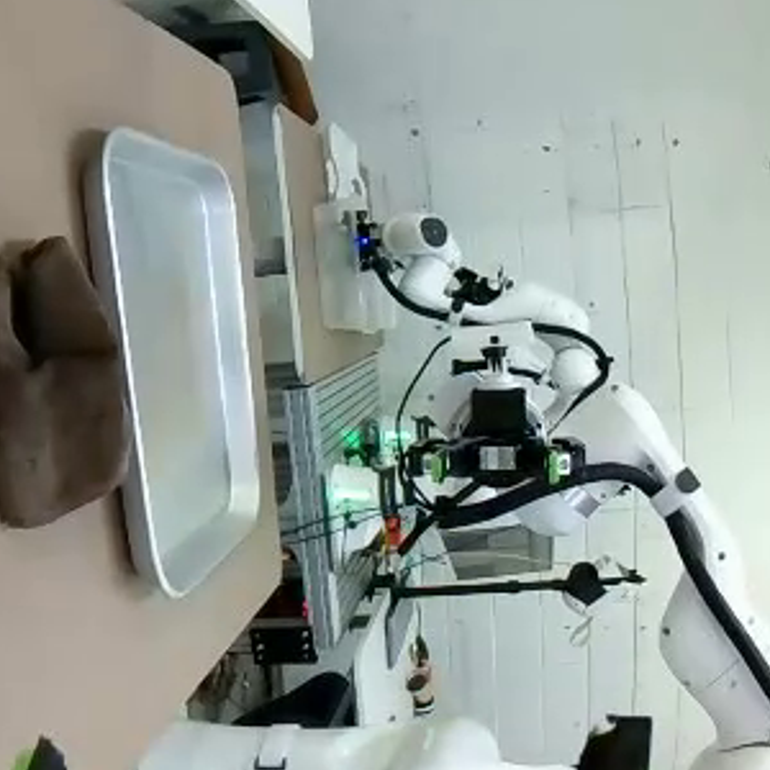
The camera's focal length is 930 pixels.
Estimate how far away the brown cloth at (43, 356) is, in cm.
55.4
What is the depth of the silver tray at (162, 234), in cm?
75.6
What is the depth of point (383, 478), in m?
2.038
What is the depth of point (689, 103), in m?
3.206
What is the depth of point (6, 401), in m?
0.521
